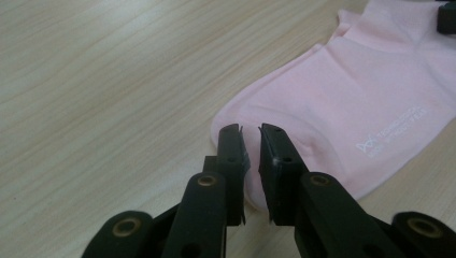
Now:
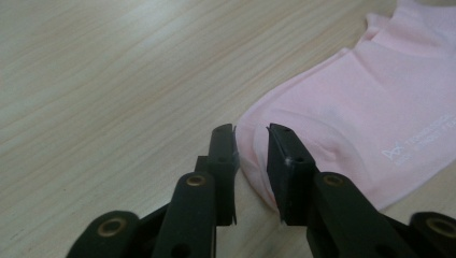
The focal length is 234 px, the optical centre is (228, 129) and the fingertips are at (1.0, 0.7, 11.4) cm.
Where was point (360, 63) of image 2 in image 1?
[333, 59]
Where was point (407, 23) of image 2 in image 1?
[376, 19]
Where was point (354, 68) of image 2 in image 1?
[327, 63]
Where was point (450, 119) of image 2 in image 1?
[417, 111]
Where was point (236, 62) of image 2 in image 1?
[202, 60]
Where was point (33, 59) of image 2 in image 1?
out of view
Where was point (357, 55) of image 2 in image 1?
[330, 51]
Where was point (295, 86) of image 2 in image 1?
[271, 82]
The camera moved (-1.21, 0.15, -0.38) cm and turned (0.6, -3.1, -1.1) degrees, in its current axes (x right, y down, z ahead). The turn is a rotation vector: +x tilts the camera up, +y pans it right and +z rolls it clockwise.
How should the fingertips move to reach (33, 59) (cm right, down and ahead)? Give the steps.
In image 1: out of view, so can't triangulate
Depth by eye: about 16.0 cm
Right of the camera = (x - centre x) * depth / focal length = (33 - 228) * 16.0 / 234 = -13.3 cm
Down from the camera = (y - centre y) * depth / focal length = (59 - 129) * 16.0 / 234 = -4.8 cm
From the fingertips = (right, down, depth) - fingertips = (-13.3, -4.8, 16.0) - (1.0, 0.7, 11.4) = (-14.3, -5.5, 4.6) cm
If I closed now, would that point be between the fingertips? no
